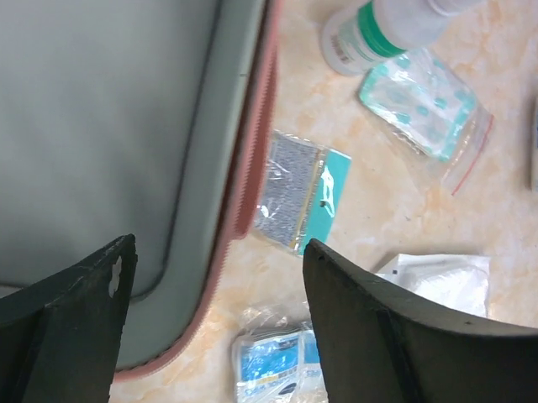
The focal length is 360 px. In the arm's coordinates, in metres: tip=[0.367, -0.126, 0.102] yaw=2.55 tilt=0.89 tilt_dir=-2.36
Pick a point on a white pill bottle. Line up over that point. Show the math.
White pill bottle: at (374, 29)
Where the gripper would land: (184, 231)
Offset right in the picture ≈ 0.100 m
Offset up in the picture ≈ 0.118 m
Picture right, in the arm's axes = (cos(yaw), sin(yaw)) = (cos(2.55), sin(2.55)) = (-0.830, 0.558)
Picture up, in the arm's axes = (-sin(yaw), cos(yaw)) = (-0.558, -0.830)
Move = offset right × picture right + offset up × picture up = 0.100 × (-0.830, 0.558) + 0.118 × (-0.558, -0.830) = (-0.149, -0.042) m
Target = tip + move = (0.367, -0.126) + (-0.149, -0.042) = (0.218, -0.168) m
Length of the move = √((-0.149)² + (-0.042)²) = 0.155 m
Lined up already (within 0.02 m)? 0.155 ≥ 0.02, so no
